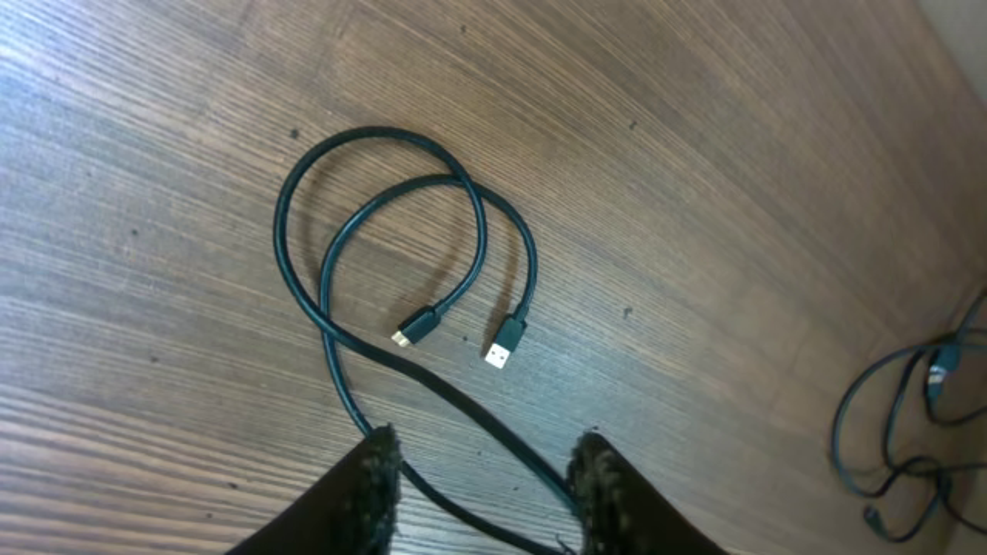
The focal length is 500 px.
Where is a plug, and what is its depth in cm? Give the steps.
Location: (512, 329)
Opposite edges: (493, 365), (516, 320)
Size in pixels = sqrt((516 - 493)^2 + (365 - 320)^2) = 51 px
Physical size: about 3.1 cm
Distance from the camera = focal length * physical size / size in pixels = 500 * 3.1 / 51 = 30.4 cm
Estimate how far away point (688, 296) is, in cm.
37.4
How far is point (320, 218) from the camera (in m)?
0.25
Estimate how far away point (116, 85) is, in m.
0.21
